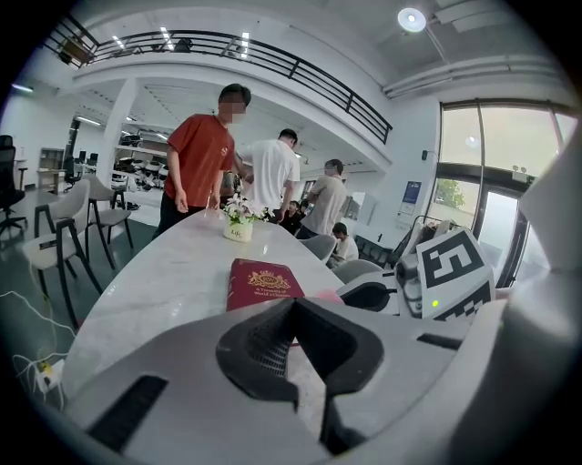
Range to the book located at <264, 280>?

304 millimeters, roughly.

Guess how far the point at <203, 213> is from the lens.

793 millimeters, roughly.

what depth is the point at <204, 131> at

Roughly 675 millimeters from the viewpoint.

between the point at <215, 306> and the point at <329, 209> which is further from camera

The point at <329, 209> is farther.

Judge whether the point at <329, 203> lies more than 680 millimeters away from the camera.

yes

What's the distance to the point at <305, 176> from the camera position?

Maybe 4992 millimeters.

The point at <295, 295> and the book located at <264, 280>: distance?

About 77 millimeters apart.

